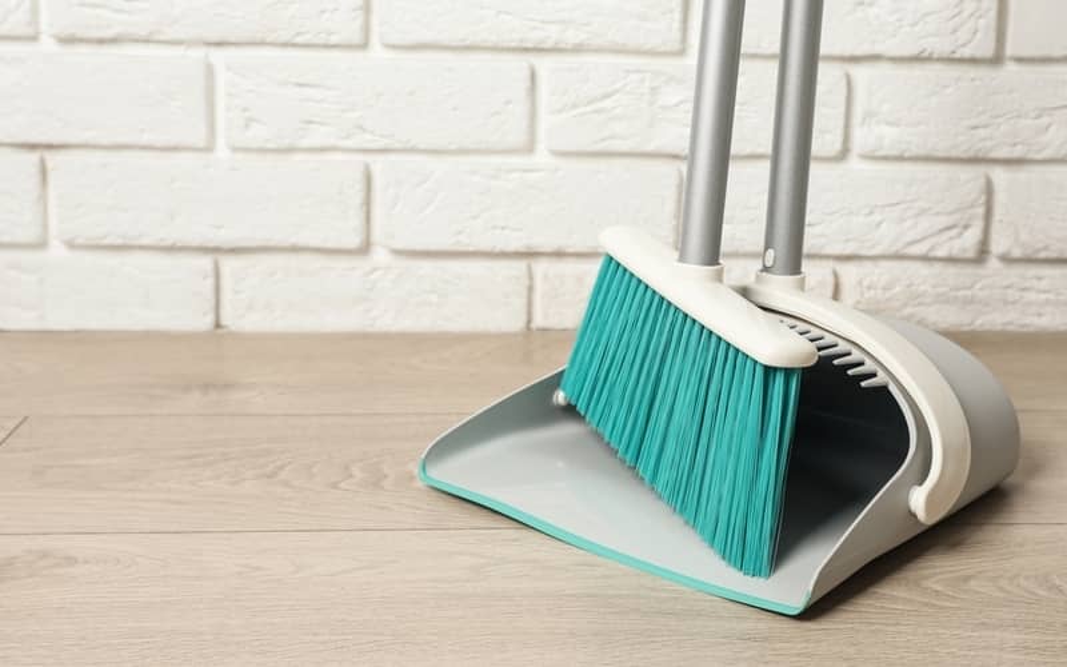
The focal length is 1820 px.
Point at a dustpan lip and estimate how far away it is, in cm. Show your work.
Pixel: (603, 548)
Edge pixels: (419, 479), (798, 615)
Size in the image = sqrt((798 - 419)^2 + (615 - 479)^2) = 403 px
True size ≈ 20.8 cm
Distance = focal length * true size / size in the image = 1820 * 20.8 / 403 = 93.9 cm
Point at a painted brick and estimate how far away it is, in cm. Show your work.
Pixel: (208, 200)
Edge pixels: (54, 198), (366, 206)
Size in the image = sqrt((366 - 54)^2 + (206 - 198)^2) = 312 px
True size ≈ 23.3 cm
Distance = focal length * true size / size in the image = 1820 * 23.3 / 312 = 135.9 cm
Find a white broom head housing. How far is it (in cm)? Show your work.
Pixel: (707, 299)
Edge pixels: (603, 232), (808, 366)
Size in the image = sqrt((808 - 603)^2 + (366 - 232)^2) = 245 px
True size ≈ 12.8 cm
Distance = focal length * true size / size in the image = 1820 * 12.8 / 245 = 95.1 cm
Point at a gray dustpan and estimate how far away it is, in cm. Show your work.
Pixel: (819, 492)
Edge pixels: (424, 482), (1016, 455)
Size in the image = sqrt((1016 - 424)^2 + (482 - 455)^2) = 593 px
True size ≈ 32.1 cm
Distance = focal length * true size / size in the image = 1820 * 32.1 / 593 = 98.5 cm
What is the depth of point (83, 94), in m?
1.335
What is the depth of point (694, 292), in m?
0.958
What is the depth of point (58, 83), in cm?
133.3
